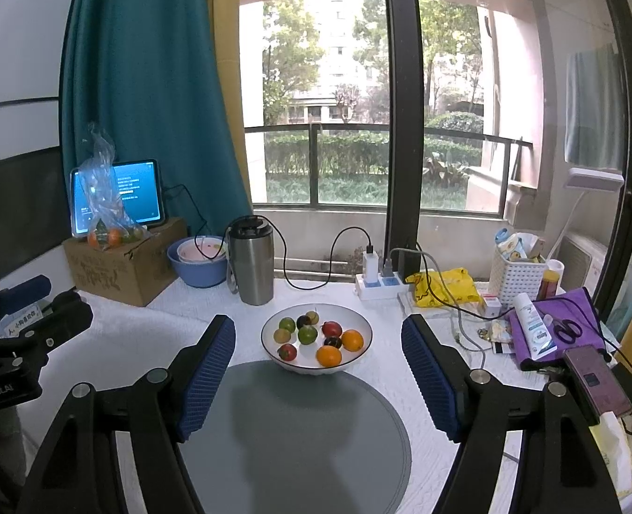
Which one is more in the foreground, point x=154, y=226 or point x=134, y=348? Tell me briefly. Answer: Of the two, point x=154, y=226 and point x=134, y=348, the one nearest the camera is point x=134, y=348.
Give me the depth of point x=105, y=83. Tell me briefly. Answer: The range from the camera to point x=105, y=83 is 50.5 centimeters.
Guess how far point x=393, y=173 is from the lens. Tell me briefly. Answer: Point x=393, y=173 lies at roughly 60.0 centimeters from the camera.
